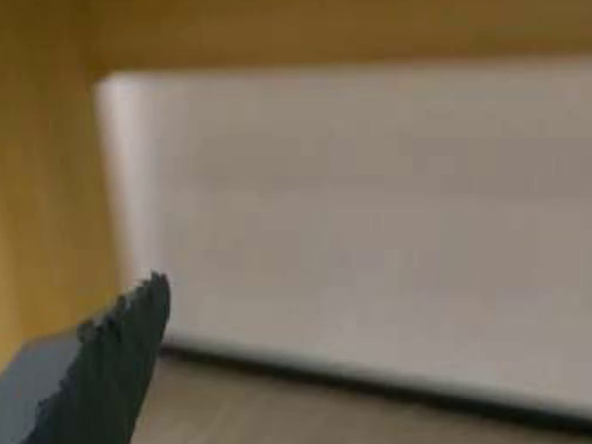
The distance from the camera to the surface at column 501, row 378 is 114 centimetres.
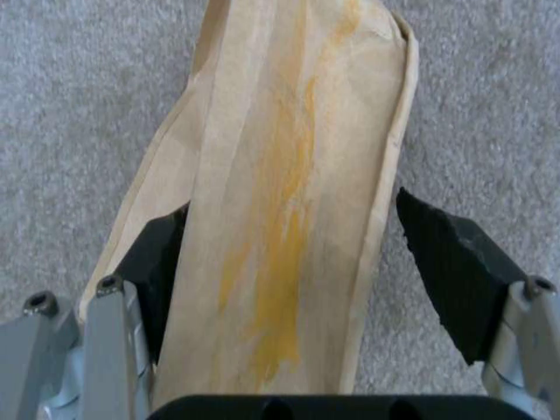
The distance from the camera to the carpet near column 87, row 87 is 17 centimetres.
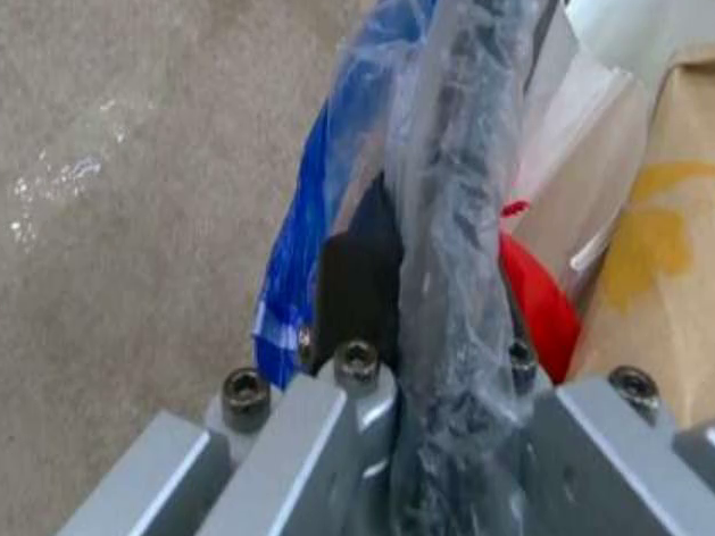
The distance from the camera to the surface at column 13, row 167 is 45 centimetres.
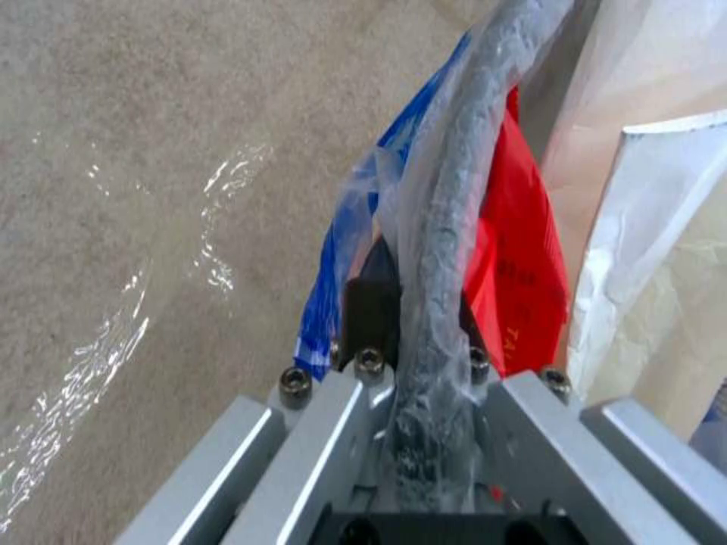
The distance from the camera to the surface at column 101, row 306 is 38 centimetres.
